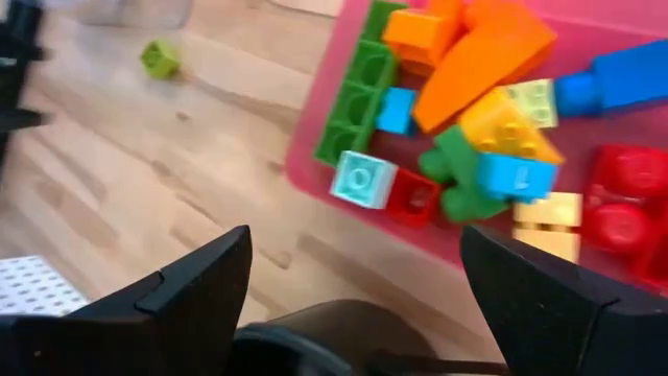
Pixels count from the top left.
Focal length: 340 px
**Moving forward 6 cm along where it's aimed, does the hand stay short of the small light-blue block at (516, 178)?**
yes

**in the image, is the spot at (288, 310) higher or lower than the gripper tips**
lower

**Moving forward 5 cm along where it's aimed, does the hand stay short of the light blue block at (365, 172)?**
yes

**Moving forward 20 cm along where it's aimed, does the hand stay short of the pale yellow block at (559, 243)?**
no

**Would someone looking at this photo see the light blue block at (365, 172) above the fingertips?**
yes

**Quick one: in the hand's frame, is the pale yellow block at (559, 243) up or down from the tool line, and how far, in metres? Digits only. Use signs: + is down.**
0.045

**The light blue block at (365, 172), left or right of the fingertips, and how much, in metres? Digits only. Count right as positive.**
0.012

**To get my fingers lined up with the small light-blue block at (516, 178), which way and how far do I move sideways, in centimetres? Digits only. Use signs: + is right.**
8.9

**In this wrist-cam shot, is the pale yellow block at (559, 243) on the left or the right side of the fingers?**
right

